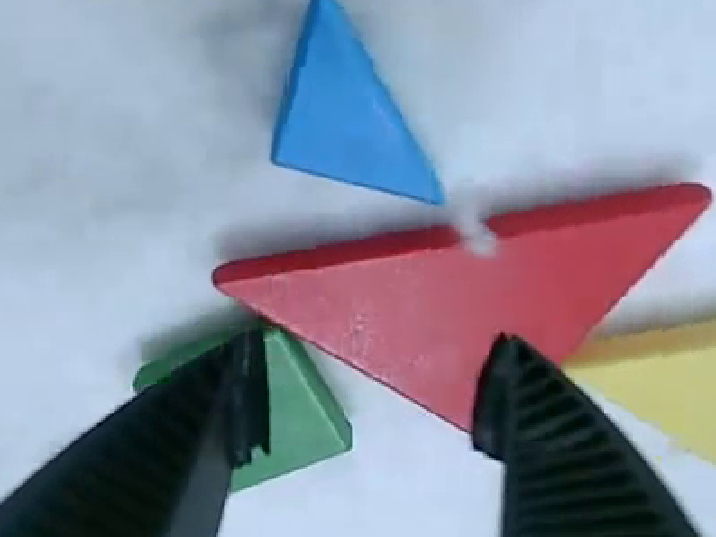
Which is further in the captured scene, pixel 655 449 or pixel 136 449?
pixel 655 449

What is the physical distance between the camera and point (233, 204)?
161 mm

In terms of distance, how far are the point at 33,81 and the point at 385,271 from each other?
0.076 m

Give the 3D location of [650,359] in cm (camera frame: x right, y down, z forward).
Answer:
(6.0, 1.9, 17.3)

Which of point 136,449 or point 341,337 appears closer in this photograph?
point 136,449

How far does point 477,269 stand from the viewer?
16.0 centimetres

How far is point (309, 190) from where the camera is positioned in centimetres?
16.0

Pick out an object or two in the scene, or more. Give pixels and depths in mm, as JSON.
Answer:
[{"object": "red triangle", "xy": [431, 296], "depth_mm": 163}]

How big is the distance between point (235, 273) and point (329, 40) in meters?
0.051

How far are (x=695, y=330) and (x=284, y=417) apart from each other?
88 millimetres

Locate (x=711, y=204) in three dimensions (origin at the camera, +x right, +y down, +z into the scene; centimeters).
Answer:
(6.5, -1.2, 15.6)

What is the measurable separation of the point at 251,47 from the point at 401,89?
2.9 centimetres

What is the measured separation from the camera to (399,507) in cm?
20.0

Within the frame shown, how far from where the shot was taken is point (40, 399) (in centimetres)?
18.1

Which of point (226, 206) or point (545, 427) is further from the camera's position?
point (226, 206)

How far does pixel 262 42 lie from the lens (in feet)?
0.479

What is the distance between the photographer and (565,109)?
6.11 inches

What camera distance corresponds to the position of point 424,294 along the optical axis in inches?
6.40
